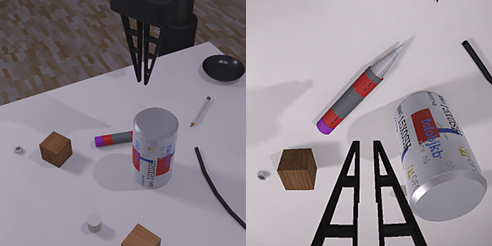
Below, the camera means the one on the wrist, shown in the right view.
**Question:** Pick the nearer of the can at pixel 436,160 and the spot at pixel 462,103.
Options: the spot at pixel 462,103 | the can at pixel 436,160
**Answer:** the can at pixel 436,160

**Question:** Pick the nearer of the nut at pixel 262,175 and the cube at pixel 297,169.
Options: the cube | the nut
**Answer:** the cube

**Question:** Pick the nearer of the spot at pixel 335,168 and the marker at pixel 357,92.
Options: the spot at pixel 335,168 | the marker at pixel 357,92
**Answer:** the marker at pixel 357,92

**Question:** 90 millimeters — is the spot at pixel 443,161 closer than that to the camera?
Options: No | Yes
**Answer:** No

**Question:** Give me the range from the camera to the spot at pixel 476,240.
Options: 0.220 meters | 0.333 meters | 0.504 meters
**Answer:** 0.504 meters

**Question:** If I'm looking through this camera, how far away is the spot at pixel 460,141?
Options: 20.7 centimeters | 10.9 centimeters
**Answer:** 20.7 centimeters

